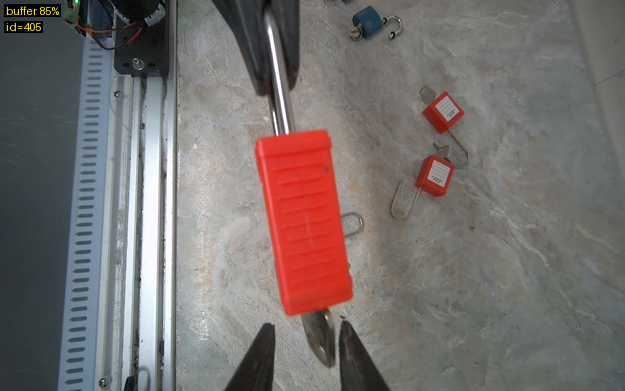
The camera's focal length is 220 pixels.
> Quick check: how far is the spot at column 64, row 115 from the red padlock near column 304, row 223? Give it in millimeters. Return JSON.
{"answer_mm": 438}
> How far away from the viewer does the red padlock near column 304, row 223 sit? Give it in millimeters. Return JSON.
{"answer_mm": 57}
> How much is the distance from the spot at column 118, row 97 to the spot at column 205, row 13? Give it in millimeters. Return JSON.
{"answer_mm": 184}
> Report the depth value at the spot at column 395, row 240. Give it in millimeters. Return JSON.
{"answer_mm": 323}
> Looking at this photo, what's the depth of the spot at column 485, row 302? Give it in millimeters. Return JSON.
{"answer_mm": 321}
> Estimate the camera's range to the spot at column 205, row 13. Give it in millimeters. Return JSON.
{"answer_mm": 353}
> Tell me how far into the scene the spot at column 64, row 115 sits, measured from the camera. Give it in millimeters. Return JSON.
{"answer_mm": 309}
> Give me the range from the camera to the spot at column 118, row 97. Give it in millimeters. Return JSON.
{"answer_mm": 315}
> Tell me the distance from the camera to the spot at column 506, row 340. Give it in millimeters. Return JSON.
{"answer_mm": 315}
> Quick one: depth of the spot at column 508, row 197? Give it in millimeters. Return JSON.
{"answer_mm": 347}
